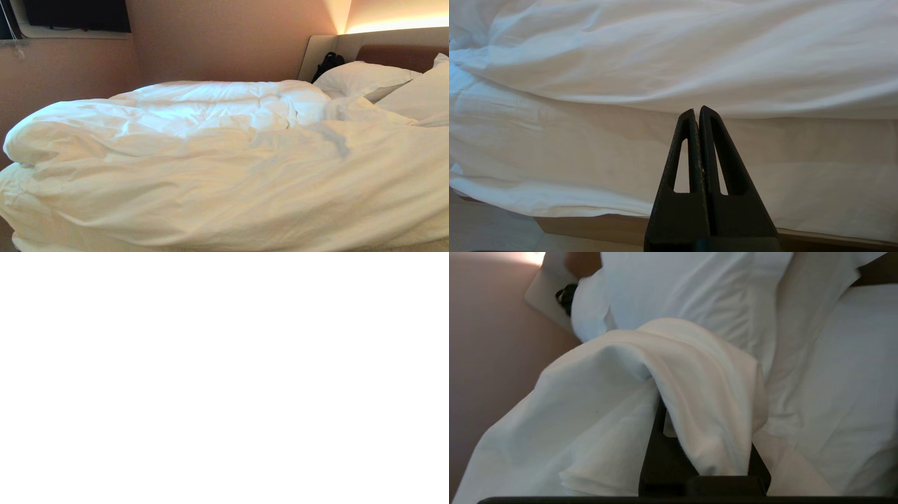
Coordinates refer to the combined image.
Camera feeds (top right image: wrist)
The distance from the camera to the bed located at column 597, row 227 is sixty-eight centimetres.
Subtracting the depth of the white sheet located at column 581, row 170 from that of the floor located at column 473, row 232 gives thirty-five centimetres.
The spot at column 525, row 236 lies at roughly eighty-one centimetres from the camera.
